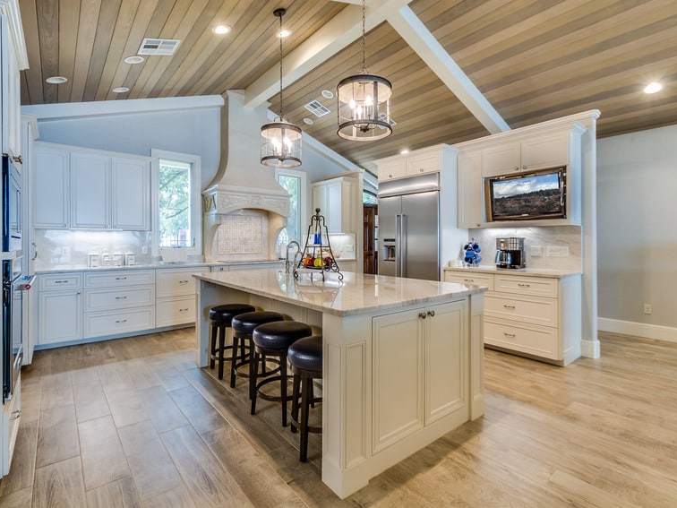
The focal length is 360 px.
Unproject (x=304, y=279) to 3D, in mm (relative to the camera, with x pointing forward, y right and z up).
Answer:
(3075, -289, -212)

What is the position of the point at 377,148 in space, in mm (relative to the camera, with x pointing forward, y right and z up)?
(6745, 728, 1962)

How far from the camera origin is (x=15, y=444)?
2225 mm

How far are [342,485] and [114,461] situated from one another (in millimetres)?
1318

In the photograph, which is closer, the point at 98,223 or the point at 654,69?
the point at 654,69

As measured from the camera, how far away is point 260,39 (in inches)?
158

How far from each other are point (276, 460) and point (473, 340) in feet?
4.77

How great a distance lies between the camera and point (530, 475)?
1889mm

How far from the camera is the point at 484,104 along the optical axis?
4.44 m

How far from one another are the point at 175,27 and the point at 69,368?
3365 mm

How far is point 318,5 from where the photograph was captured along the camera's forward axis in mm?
3554

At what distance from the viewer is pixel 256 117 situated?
5.92 metres

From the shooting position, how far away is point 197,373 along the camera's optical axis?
3.46 meters

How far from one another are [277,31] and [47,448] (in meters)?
4.07

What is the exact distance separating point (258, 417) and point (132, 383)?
1.40 m

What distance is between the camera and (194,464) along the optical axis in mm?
2030

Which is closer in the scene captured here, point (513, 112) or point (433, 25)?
point (433, 25)

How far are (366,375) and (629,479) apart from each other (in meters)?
1.46

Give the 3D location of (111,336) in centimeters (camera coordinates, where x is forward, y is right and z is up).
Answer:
(463, -285, -104)

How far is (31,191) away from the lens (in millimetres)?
3893

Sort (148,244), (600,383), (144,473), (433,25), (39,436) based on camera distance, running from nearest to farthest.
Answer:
(144,473) → (39,436) → (600,383) → (433,25) → (148,244)

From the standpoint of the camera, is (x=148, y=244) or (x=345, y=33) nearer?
(x=345, y=33)

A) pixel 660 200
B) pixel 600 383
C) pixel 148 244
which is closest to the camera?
pixel 600 383
